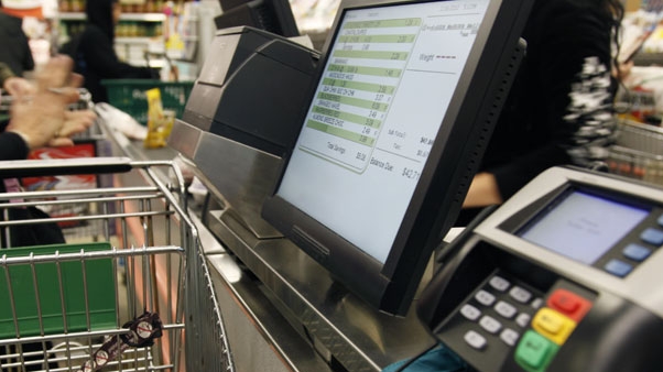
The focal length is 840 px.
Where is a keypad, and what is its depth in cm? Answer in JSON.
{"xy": [522, 320], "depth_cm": 54.7}
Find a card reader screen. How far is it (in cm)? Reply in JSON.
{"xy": [584, 226], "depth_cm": 56.6}
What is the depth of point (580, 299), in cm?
52.1
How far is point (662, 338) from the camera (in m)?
0.489
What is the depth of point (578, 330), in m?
0.511
